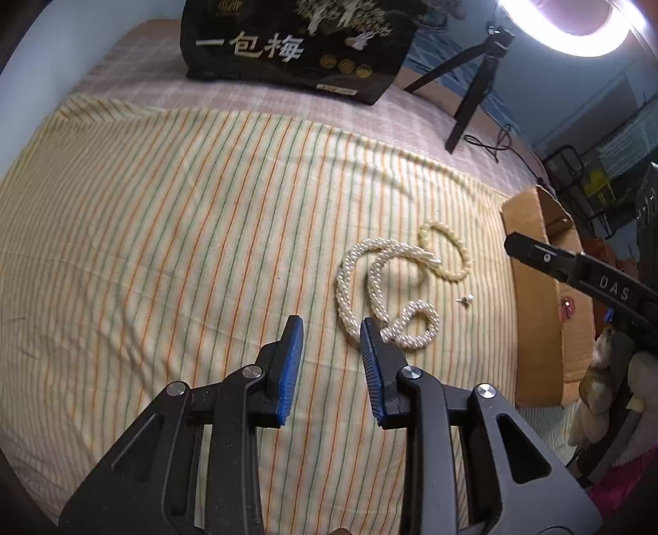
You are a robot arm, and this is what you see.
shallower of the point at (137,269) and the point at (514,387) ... point at (137,269)
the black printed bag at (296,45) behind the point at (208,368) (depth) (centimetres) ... 6
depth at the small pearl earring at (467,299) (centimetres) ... 20
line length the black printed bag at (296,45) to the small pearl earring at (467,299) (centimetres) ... 30
